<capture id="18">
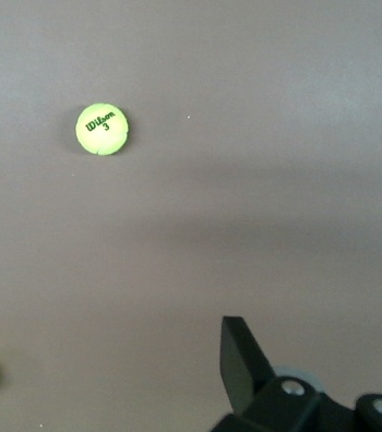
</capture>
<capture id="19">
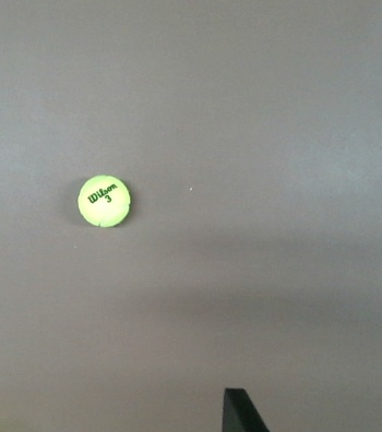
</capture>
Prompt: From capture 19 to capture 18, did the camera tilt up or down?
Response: Down

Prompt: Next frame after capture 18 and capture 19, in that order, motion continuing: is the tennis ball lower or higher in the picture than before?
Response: Lower

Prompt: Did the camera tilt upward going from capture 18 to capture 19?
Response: Yes

